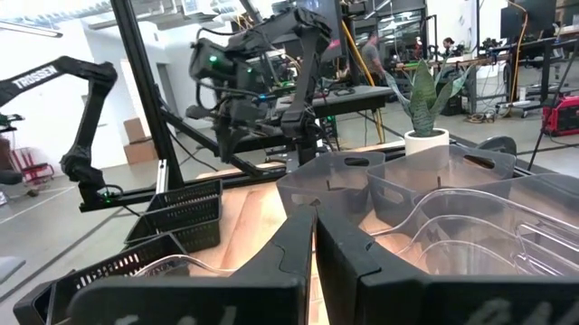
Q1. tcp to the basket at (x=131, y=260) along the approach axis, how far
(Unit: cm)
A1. approximately 26.0 centimetres

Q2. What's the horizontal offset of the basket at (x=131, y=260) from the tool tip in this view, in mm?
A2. left: 245 millimetres

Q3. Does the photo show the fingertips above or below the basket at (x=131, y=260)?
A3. above

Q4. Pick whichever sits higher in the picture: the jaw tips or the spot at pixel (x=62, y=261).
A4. the jaw tips

